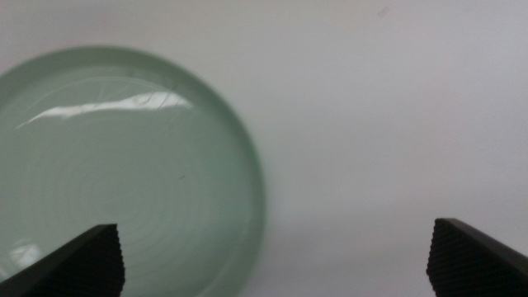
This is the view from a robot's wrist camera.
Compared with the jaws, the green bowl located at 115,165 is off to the left.
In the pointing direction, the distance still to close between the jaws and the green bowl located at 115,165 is 10.2cm.
